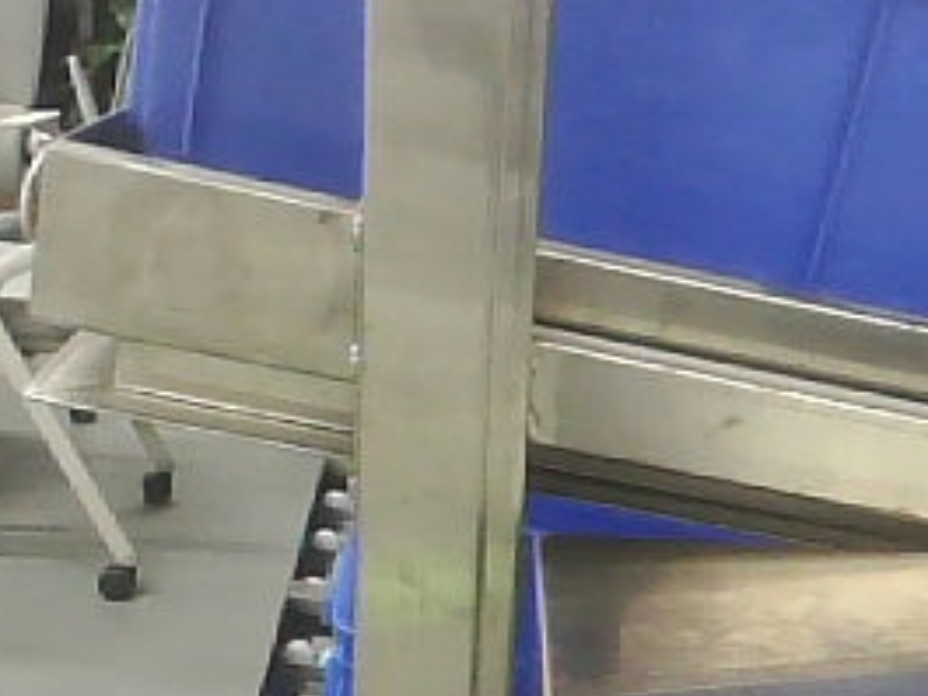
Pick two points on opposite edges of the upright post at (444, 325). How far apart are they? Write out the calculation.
True size ≈ 6.1 cm
Opposite edges: (362, 324), (530, 328)
Size in pixels = √((530 − 362)² + (328 − 324)²) = 168 px
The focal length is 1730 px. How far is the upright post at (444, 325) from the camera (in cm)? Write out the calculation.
Depth = focal length × true size ÷ size in pixels = 1730 × 6.1 ÷ 168 = 62.8 cm
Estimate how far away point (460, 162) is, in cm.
60.5
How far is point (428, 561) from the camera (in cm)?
65.5
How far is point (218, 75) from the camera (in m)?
0.758
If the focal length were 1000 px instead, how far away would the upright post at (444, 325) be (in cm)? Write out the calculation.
Depth = focal length × true size ÷ size in pixels = 1000 × 6.1 ÷ 168 = 36.3 cm
